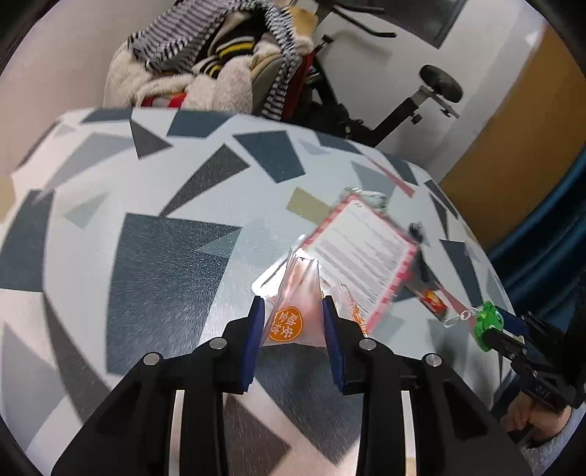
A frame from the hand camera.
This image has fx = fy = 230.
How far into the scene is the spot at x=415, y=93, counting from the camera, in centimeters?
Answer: 65 centimetres
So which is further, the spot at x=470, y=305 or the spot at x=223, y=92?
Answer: The spot at x=223, y=92
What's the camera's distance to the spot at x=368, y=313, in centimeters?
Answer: 19 centimetres
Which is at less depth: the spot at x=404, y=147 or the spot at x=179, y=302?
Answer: The spot at x=179, y=302
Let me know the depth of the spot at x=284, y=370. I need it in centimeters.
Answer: 15 centimetres
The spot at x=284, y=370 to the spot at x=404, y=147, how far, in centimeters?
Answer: 124 centimetres
